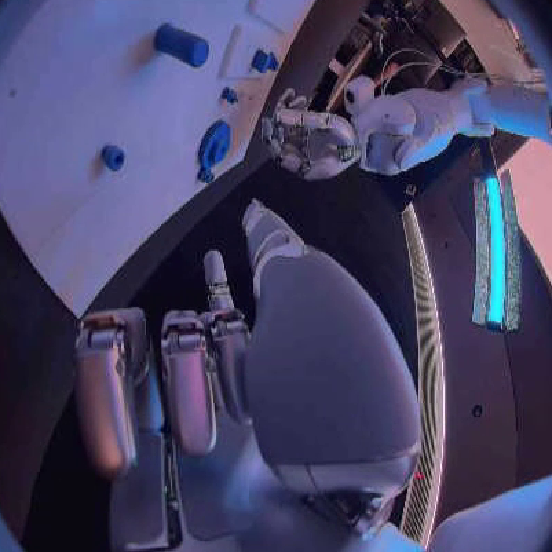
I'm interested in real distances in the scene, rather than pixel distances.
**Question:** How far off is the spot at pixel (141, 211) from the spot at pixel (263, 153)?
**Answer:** 45.4 centimetres

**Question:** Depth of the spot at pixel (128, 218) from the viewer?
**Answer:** 15.7 centimetres

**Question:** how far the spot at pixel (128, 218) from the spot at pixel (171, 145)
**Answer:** 7.7 centimetres

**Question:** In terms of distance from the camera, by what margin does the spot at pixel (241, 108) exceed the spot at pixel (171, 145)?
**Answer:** 8.2 centimetres

